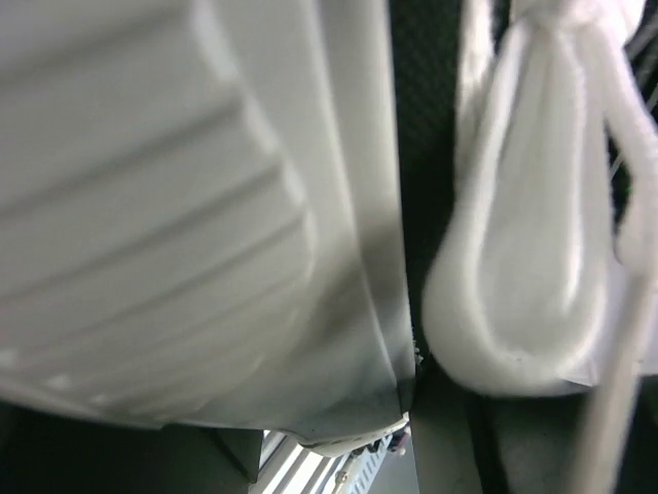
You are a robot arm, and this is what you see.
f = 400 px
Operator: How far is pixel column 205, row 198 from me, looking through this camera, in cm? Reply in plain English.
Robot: Maybe 4.8 cm.
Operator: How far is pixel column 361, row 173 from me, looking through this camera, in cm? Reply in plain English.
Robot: Maybe 6.2 cm.
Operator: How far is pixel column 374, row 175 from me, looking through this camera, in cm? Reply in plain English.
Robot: Maybe 6.3 cm.
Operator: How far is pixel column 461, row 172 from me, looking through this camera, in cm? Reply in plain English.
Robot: Maybe 6.8 cm.
